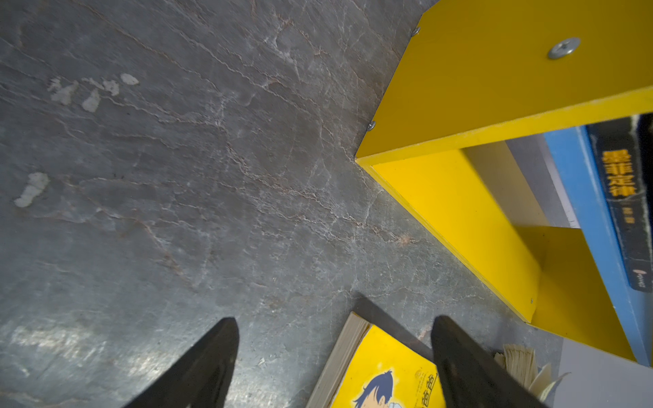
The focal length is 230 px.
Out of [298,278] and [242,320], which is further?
[298,278]

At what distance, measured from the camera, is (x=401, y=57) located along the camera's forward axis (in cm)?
25.3

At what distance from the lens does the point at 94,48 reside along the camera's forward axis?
123mm

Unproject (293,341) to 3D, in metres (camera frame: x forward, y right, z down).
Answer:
(0.186, -0.030, 0.107)

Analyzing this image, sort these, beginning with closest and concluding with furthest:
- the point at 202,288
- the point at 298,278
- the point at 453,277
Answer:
the point at 202,288 < the point at 298,278 < the point at 453,277

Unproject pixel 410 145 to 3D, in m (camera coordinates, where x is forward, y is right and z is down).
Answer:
(0.163, 0.057, -0.037)

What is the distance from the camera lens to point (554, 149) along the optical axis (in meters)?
0.115

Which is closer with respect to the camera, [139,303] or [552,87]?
[552,87]

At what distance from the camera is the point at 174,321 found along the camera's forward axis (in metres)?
0.143

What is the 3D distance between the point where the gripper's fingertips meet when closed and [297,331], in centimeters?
11.0

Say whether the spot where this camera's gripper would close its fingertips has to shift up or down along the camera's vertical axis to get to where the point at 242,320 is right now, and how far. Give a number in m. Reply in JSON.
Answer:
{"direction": "down", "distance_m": 0.030}

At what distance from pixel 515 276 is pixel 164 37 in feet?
1.770

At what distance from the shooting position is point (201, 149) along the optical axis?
15.0 cm

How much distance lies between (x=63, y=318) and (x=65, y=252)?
0.031 meters

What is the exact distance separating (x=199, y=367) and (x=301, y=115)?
0.165 m

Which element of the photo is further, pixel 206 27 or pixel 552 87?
pixel 206 27

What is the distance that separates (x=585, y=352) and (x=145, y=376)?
90.8cm

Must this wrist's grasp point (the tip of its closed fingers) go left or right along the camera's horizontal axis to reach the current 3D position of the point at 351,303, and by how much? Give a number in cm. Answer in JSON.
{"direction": "right", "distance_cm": 2.1}

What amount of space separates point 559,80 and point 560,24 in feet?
0.134

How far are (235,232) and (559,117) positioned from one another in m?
0.186

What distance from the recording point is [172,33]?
0.466ft

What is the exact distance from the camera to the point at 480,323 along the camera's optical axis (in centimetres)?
35.3

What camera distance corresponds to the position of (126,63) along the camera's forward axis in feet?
0.428

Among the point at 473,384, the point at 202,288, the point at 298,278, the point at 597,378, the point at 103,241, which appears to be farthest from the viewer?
the point at 597,378

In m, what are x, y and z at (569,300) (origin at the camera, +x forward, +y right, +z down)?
(0.419, 0.437, 0.171)

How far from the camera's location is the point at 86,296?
0.400ft

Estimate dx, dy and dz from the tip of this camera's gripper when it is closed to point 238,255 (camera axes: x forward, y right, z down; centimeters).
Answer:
(6.9, -6.5, -1.4)
